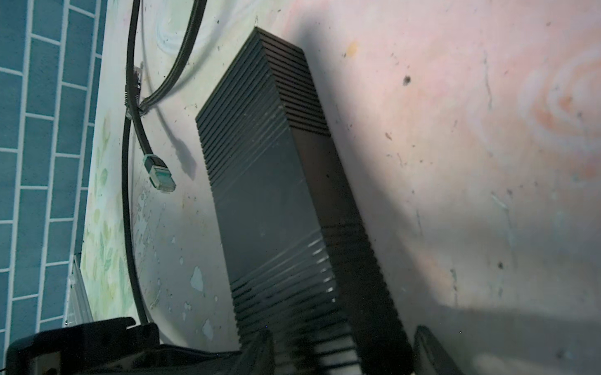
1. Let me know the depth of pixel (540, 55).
6.9cm
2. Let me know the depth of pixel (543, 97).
6.8cm
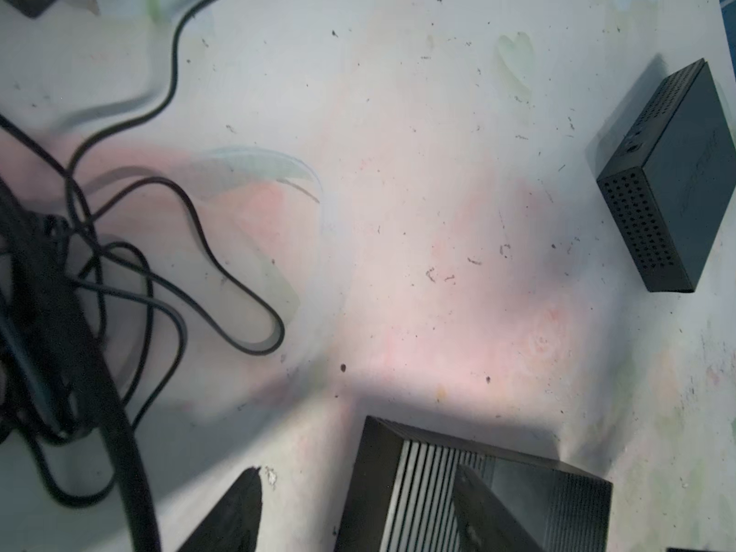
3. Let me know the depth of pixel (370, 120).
15.1cm
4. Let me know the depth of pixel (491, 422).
16.5cm
